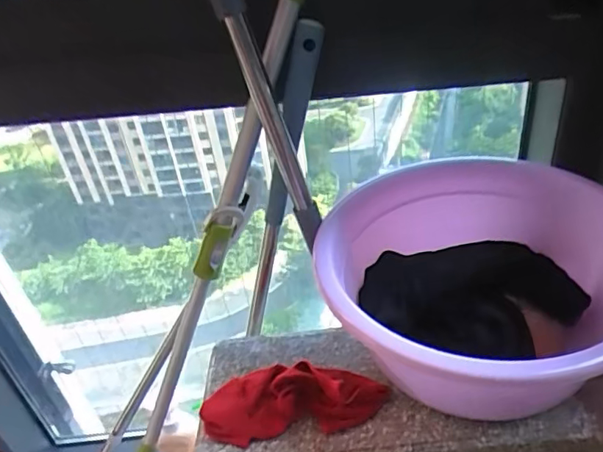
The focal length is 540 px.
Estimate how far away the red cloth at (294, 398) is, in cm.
63.5
